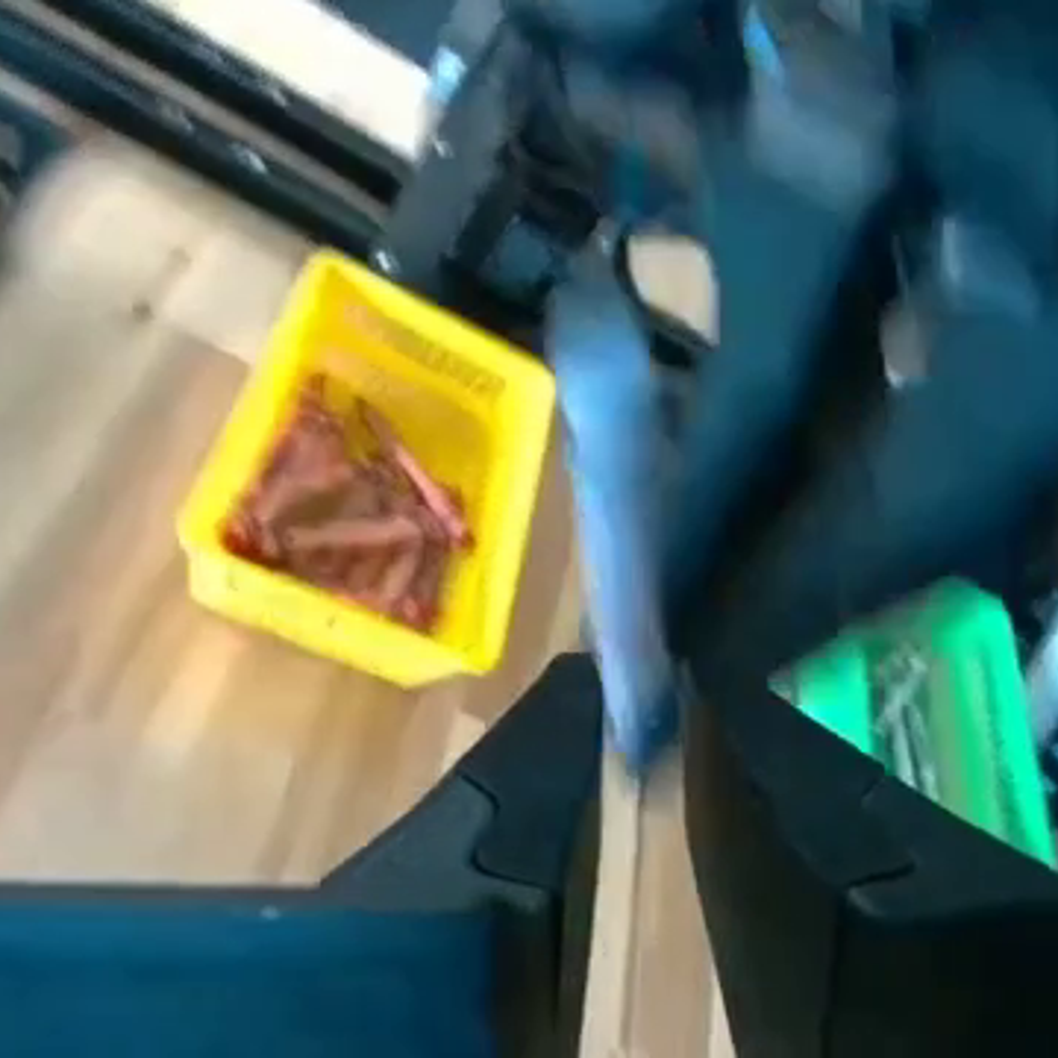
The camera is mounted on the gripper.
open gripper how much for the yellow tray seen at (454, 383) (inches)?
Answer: I'd say 4.6 inches.
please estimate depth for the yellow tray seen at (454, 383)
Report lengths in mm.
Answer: It's roughly 423 millimeters from the lens.
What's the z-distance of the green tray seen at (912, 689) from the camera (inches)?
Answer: 20.1 inches, roughly.
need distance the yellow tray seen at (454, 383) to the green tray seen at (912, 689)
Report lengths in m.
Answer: About 0.292 meters apart.
